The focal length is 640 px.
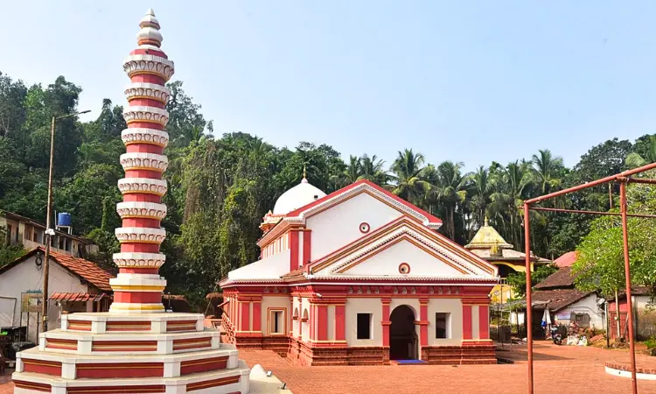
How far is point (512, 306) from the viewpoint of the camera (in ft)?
127

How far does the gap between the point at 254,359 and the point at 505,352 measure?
1192 cm

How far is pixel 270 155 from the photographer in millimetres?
65562

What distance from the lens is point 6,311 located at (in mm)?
23734

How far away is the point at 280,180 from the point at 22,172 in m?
22.6

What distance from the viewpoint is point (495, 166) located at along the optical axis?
7019cm

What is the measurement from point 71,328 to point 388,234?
42.0 ft

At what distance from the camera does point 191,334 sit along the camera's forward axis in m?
13.5

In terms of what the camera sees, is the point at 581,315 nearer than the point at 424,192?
Yes

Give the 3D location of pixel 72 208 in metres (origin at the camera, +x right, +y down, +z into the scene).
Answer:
(-21.21, 0.98, 52.78)

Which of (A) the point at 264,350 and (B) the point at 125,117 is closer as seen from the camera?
(B) the point at 125,117

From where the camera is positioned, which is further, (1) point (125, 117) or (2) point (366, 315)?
(2) point (366, 315)

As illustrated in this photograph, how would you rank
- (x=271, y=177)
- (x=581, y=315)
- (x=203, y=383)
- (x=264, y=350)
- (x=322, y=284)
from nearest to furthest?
(x=203, y=383)
(x=322, y=284)
(x=264, y=350)
(x=581, y=315)
(x=271, y=177)

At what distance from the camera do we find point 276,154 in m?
73.4

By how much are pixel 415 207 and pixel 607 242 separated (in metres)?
8.73

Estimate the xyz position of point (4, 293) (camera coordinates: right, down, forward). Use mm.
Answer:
(-12096, 3617, 23828)

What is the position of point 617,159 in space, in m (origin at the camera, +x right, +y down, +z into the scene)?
(29.29, -3.77, 64.50)

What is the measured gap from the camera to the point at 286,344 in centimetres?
2789

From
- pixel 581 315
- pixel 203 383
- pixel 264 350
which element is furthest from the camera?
pixel 581 315

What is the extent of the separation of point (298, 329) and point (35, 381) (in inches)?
565

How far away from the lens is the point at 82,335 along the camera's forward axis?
1268 cm

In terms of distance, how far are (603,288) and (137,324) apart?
2284cm

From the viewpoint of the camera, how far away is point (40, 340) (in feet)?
43.9
